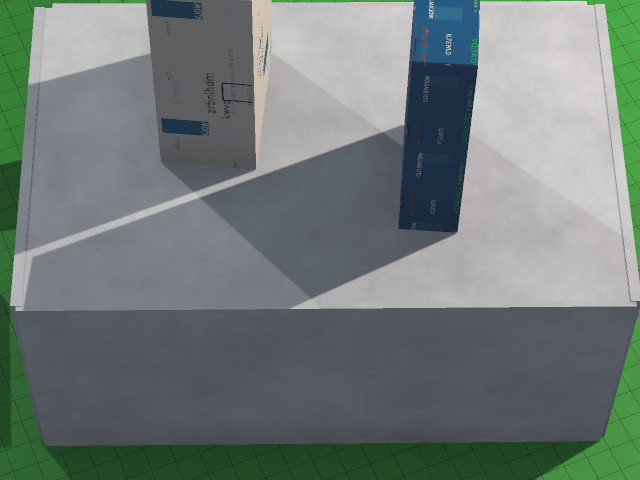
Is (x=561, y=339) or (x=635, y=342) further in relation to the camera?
(x=635, y=342)

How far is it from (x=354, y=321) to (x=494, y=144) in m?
0.16

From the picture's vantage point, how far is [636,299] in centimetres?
122.9

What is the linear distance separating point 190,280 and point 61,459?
203mm

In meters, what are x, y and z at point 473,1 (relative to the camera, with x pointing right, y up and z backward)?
(0.088, 0.137, -1.142)

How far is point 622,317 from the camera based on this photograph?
123.8 cm

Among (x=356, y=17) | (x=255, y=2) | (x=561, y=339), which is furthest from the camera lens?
(x=356, y=17)

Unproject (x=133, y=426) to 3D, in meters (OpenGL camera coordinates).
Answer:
(-0.126, -0.126, -1.345)

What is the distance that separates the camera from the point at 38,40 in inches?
52.66

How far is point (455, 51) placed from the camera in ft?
3.68

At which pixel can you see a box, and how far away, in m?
(438, 112), 1.153 m

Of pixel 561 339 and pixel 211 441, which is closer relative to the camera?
pixel 561 339

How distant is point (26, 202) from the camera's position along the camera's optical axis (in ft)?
4.15

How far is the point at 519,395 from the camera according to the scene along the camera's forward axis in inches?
51.90

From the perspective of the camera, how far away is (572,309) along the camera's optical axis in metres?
1.23

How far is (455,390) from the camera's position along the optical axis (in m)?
1.31

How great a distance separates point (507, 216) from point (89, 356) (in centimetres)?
28.0

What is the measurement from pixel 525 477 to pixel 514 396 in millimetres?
71
